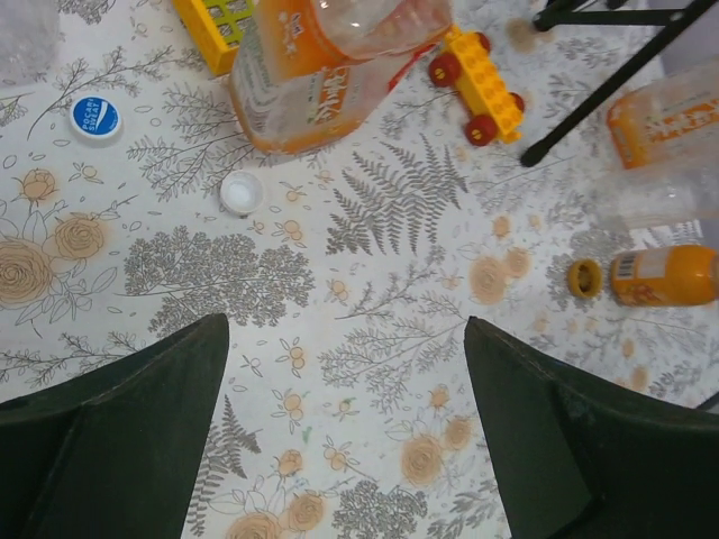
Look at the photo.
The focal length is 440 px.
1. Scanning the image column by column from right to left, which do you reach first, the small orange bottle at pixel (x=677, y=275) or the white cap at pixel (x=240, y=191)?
The small orange bottle.
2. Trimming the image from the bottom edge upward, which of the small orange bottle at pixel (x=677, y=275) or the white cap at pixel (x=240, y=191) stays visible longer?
The white cap.
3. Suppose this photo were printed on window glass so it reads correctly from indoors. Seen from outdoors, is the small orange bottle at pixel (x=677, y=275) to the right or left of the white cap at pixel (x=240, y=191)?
Left.
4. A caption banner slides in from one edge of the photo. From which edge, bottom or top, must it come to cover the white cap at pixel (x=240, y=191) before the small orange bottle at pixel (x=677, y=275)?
Top.
